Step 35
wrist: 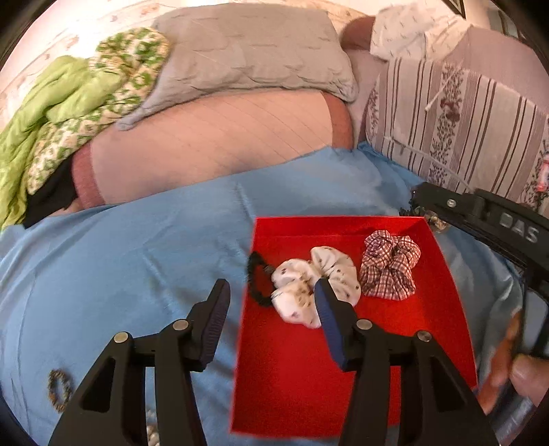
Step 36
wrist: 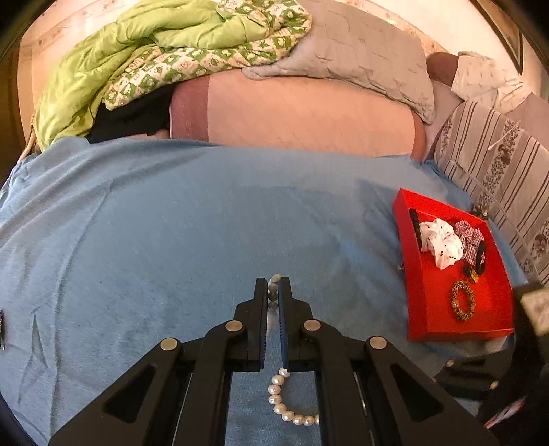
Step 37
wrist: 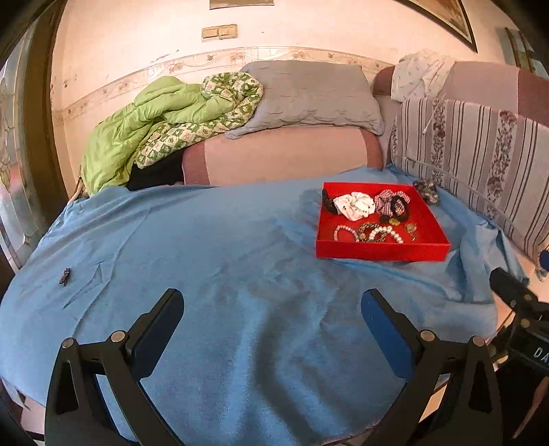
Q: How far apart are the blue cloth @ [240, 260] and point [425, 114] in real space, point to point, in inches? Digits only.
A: 30.2
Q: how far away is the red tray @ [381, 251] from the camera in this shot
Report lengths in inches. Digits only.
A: 11.7
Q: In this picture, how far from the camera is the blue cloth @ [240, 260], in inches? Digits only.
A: 13.5
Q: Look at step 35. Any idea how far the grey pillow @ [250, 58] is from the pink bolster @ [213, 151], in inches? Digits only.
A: 10.0
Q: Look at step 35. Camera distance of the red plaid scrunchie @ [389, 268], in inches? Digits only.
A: 7.8
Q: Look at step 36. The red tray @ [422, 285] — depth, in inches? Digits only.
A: 7.1
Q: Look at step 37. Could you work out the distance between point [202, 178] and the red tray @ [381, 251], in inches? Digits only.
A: 24.9
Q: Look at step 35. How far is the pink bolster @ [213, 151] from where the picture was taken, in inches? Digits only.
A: 17.5
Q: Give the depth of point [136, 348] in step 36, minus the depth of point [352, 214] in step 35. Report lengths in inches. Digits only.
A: -8.1
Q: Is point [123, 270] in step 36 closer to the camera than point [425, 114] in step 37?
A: Yes
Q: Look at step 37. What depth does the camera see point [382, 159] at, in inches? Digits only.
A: 31.5
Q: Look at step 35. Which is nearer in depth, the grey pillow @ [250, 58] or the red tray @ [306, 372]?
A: red tray
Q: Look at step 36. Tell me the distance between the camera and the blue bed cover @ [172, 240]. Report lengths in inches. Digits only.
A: 8.9
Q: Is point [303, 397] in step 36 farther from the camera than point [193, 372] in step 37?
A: No
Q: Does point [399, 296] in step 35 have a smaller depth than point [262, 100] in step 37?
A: Yes
